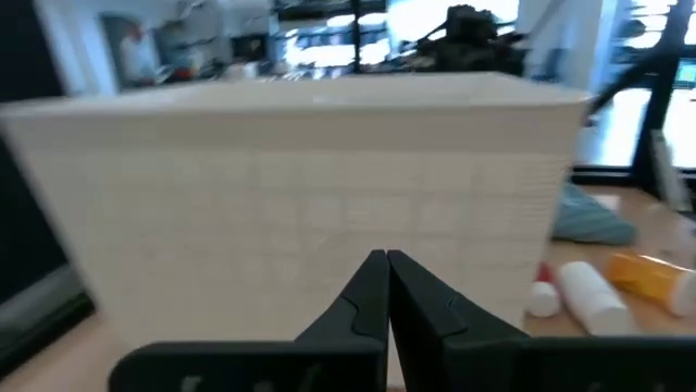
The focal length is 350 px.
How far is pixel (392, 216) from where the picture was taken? 20.3 cm, roughly.
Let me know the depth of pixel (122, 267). About 25.7 cm.
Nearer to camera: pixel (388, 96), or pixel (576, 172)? It looks like pixel (388, 96) is nearer.
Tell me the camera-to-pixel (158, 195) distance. 22.2 cm or so.
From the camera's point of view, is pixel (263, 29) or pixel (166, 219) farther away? My answer is pixel (263, 29).
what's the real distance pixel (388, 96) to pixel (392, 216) Roughly 28.0 cm.
